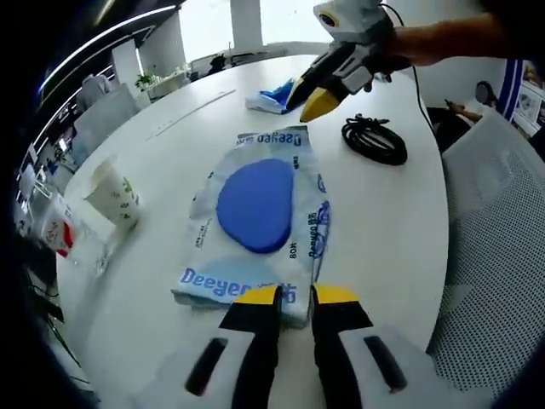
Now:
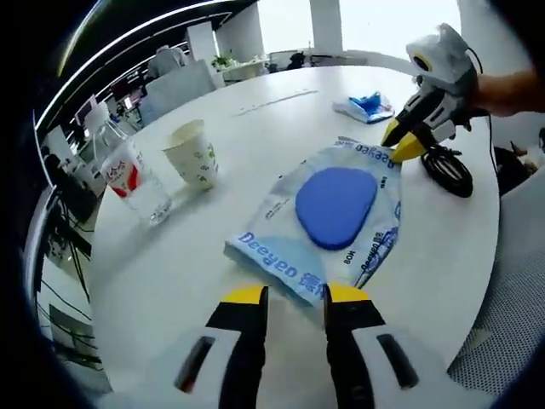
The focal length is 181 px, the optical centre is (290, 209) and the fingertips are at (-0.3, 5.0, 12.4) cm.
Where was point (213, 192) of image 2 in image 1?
[140, 225]
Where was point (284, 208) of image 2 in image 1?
[210, 229]
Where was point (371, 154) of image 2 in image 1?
[275, 140]
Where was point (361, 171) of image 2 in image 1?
[269, 160]
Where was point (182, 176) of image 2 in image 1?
[109, 219]
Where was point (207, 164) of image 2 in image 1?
[125, 200]
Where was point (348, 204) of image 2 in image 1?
[270, 198]
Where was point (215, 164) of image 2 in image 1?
[134, 197]
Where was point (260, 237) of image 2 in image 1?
[200, 268]
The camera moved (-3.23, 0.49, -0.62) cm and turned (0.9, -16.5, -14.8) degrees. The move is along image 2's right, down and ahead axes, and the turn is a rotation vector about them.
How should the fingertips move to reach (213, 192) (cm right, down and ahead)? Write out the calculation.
Same point in image 1: (140, 225)
Lens distortion: too large to triangulate
Depth by eye ≈ 22.1 cm
Right of the camera ≈ -10.1 cm
Down from the camera ≈ -2.3 cm
Offset = (right, down, depth) - fingertips = (-10.1, -2.3, 22.1) - (-0.3, 5.0, 12.4) = (-9.8, -7.3, 9.7) cm
Between the fingers? no
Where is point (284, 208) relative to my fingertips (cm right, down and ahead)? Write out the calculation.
Same point in image 1: (210, 229)
Lens distortion: too large to triangulate
Depth by eye ≈ 19.1 cm
Right of the camera = (x - centre x) * depth / focal length = (284 - 290) * 19.1 / 181 = -0.6 cm
Down from the camera = (y - centre y) * depth / focal length = (208 - 209) * 19.1 / 181 = -0.1 cm
Offset = (right, down, depth) - fingertips = (-0.6, -0.1, 19.1) - (-0.3, 5.0, 12.4) = (-0.3, -5.1, 6.7) cm
Between the fingers? no
